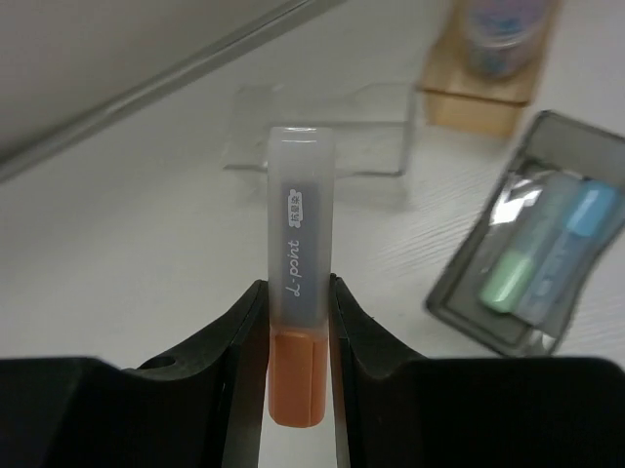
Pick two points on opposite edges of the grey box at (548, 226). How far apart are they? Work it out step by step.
True size ≈ 17.1 cm
Opposite edges: (480, 342), (606, 130)
Size in the image = √((606 − 480)² + (342 − 130)²) = 247 px
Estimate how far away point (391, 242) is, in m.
0.339
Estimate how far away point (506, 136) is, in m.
0.323
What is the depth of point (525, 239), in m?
0.284
